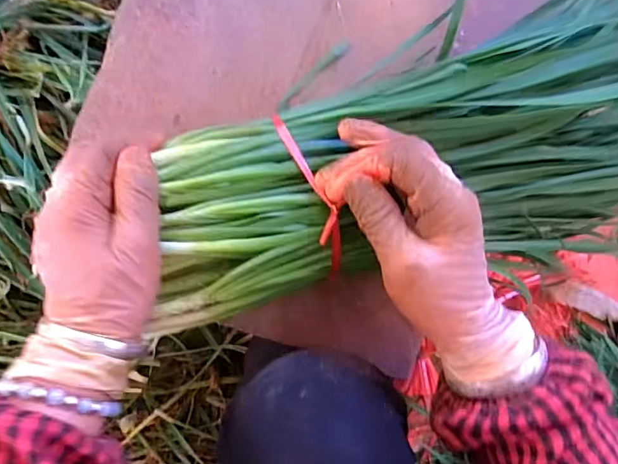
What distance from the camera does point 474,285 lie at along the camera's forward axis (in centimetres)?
26.0

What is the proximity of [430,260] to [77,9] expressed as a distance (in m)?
0.52

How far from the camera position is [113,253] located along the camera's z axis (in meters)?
0.26

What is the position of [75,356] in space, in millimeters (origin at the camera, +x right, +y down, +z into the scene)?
(-126, 68, 252)

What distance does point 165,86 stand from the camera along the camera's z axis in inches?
15.69

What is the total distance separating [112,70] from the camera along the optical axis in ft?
1.30

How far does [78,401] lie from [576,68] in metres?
0.40

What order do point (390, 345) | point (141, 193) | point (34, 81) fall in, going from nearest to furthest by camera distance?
point (141, 193)
point (390, 345)
point (34, 81)

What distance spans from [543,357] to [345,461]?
0.13 m

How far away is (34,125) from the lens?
481 mm

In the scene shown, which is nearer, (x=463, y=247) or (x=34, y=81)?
(x=463, y=247)

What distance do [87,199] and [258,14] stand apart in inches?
8.94

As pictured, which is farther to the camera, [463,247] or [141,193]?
[141,193]

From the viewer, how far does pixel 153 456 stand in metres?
0.54

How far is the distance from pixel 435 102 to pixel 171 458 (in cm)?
50.6

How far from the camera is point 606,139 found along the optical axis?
39.2 centimetres

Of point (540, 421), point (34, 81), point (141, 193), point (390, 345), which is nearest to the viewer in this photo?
point (540, 421)

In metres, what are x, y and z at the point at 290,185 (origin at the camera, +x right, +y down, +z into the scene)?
(-0.011, -0.028, 0.308)

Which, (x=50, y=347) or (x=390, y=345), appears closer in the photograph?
(x=50, y=347)

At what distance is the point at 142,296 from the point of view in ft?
0.89

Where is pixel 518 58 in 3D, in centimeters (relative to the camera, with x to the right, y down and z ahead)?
(15.2, -12.3, 35.5)

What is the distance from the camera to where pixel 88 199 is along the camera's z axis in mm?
272

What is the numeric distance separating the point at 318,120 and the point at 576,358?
217mm
